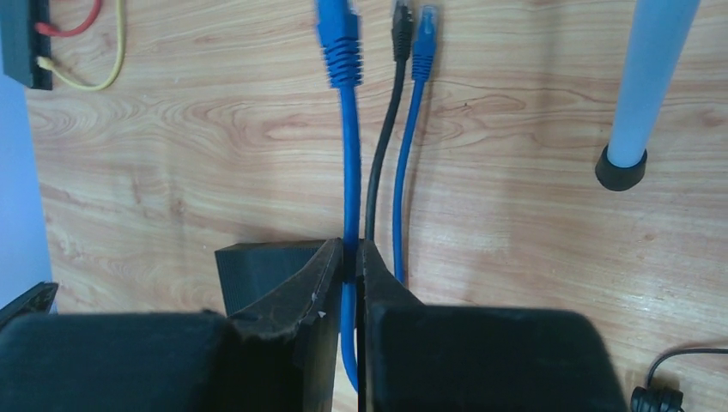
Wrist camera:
Which would the camera see as farther away: the black plug @ 400,18 or the spot at pixel 102,110?
The spot at pixel 102,110 lies farther out.
I need to know: is the spot at pixel 225,267 over 20 cm from the camera?
Yes
The spot at pixel 167,45 — depth? No need to be exact.
Close to 37 cm.
camera-to-spot at pixel 70,162 minus camera-to-spot at pixel 603,45? No need to be exact.
Looks like 36 cm.
Tell me the distance between the spot at pixel 102,110 and the black plug @ 400,18. No need to be exact.
Around 43 cm, point to point.
Estimate the camera's range to the spot at pixel 570,149. No need to be exact.
Its depth is about 20 cm.
Tell me how far it is between the spot at pixel 603,45 and the spot at pixel 570,149. No need to be exact.
Straight line: 5 cm.
